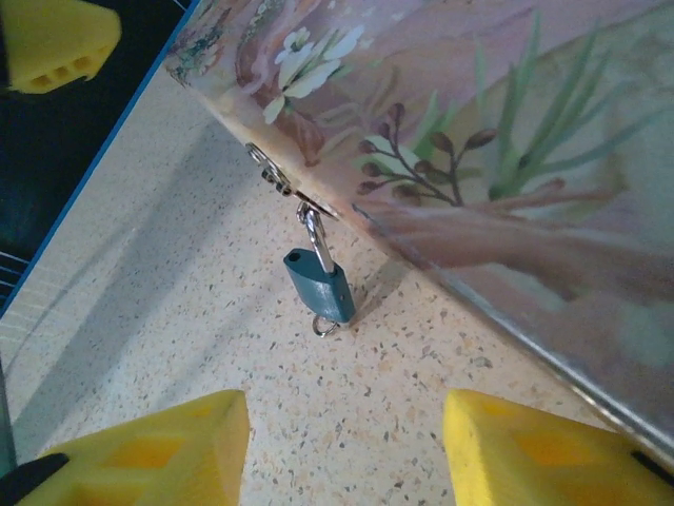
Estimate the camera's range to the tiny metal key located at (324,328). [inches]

7.1 in

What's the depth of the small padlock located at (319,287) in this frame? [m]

0.147 m

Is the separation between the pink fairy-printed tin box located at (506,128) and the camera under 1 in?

No

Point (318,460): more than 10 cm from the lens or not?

Yes

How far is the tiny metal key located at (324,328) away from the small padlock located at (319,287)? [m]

0.039 m

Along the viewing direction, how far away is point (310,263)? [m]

0.151 m

